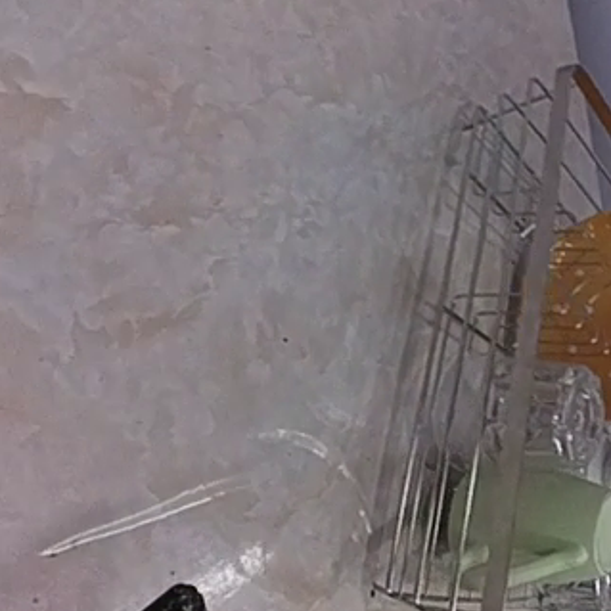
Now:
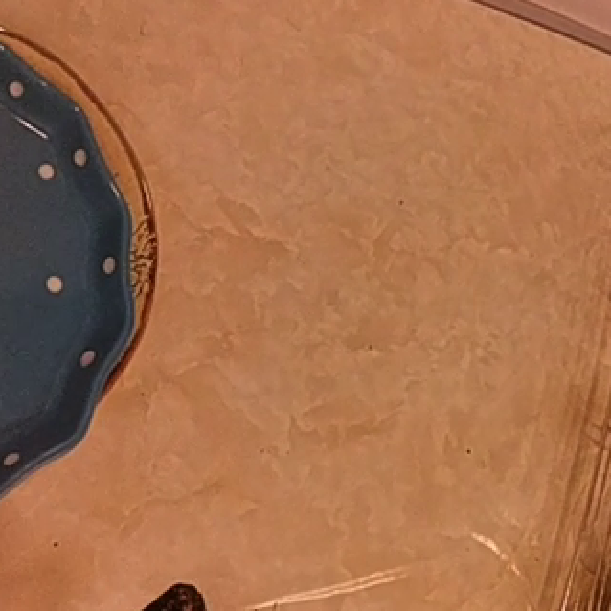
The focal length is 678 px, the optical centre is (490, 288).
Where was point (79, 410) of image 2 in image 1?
out of view
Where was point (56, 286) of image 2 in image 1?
out of view
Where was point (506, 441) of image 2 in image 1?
[329, 326]
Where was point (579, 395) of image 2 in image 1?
[410, 269]
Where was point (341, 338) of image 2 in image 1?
[132, 212]
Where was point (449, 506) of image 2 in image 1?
[266, 406]
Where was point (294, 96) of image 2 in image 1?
out of view
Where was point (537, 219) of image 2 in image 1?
[366, 70]
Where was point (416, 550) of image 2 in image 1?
[231, 461]
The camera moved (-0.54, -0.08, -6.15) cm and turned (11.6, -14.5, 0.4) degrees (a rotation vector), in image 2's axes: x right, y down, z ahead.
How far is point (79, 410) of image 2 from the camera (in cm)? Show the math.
Same point in image 1: out of view, so can't triangulate
Depth ≈ 22.6 cm
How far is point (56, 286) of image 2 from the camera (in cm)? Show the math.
Same point in image 1: out of view, so can't triangulate
Depth ≈ 24.1 cm
